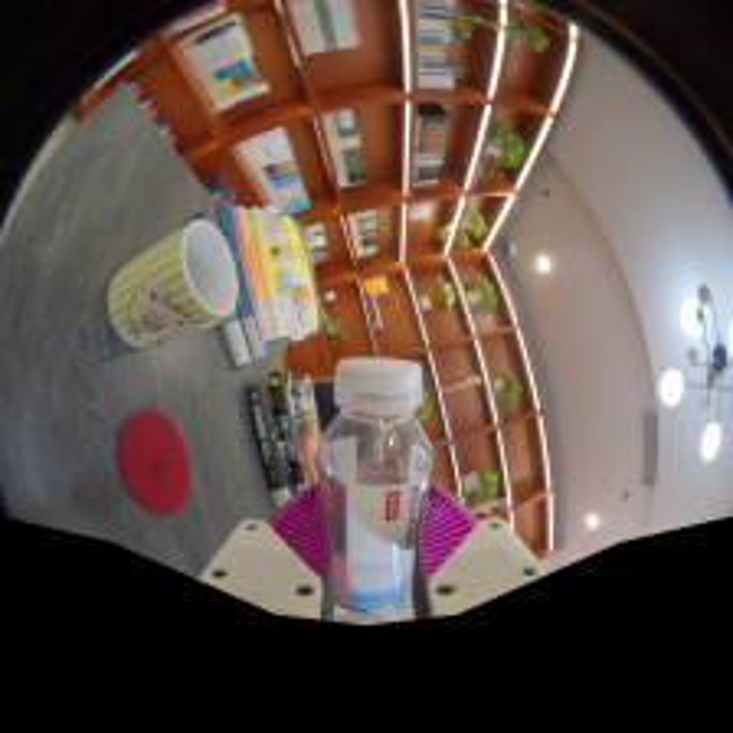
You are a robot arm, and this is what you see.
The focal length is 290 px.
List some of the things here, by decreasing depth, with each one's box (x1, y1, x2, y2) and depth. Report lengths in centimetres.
1. green potted plant: [324, 317, 350, 347]; 248.2 cm
2. green potted plant: [438, 275, 458, 311]; 231.2 cm
3. green potted plant: [465, 272, 497, 314]; 230.9 cm
4. green potted plant: [494, 373, 524, 406]; 217.9 cm
5. green potted plant: [458, 468, 501, 514]; 205.1 cm
6. green potted plant: [435, 209, 488, 245]; 201.9 cm
7. green potted plant: [478, 118, 527, 183]; 115.2 cm
8. book: [285, 373, 321, 484]; 48.4 cm
9. book: [268, 373, 304, 494]; 41.8 cm
10. book: [245, 386, 291, 507]; 36.7 cm
11. book: [216, 203, 265, 360]; 32.3 cm
12. red round coaster: [118, 412, 190, 514]; 17.3 cm
13. yellow striped cup: [108, 219, 239, 347]; 14.6 cm

